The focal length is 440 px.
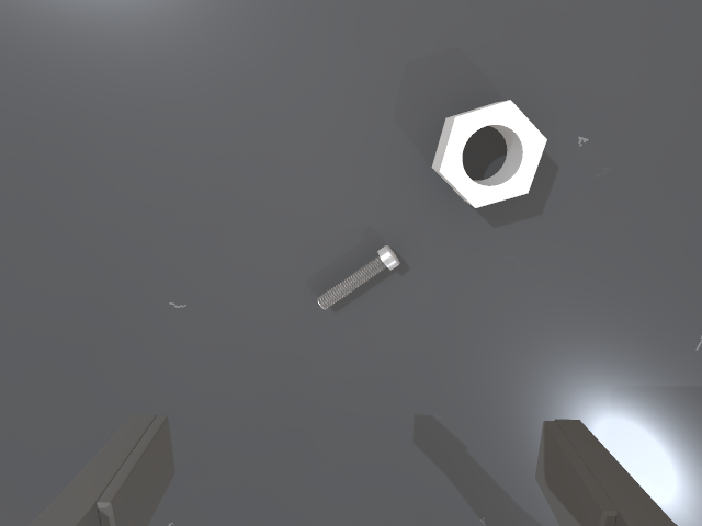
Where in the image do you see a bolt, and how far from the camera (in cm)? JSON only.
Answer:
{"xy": [360, 277], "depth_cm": 17.6}

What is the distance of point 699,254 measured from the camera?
0.584ft

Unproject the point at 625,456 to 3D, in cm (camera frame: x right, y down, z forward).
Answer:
(12.7, 8.9, 20.7)

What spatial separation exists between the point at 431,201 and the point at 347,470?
13.4 centimetres

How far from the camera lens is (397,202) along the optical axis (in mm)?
174

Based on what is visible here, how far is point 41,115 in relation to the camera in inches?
6.57

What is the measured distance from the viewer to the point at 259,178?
172 millimetres

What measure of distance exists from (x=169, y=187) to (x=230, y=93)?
0.145ft

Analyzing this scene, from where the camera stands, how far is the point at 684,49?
0.514ft

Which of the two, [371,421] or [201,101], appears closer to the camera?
[201,101]

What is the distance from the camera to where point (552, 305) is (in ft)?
0.609

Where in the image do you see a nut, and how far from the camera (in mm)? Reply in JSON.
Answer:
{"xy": [514, 163], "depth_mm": 158}

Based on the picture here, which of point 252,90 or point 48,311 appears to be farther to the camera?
point 48,311

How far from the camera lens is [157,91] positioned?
164 mm

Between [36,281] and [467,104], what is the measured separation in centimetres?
19.1

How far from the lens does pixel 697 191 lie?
6.72 inches

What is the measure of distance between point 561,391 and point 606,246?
0.067m

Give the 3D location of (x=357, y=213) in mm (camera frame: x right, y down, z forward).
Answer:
(2, -20, 176)
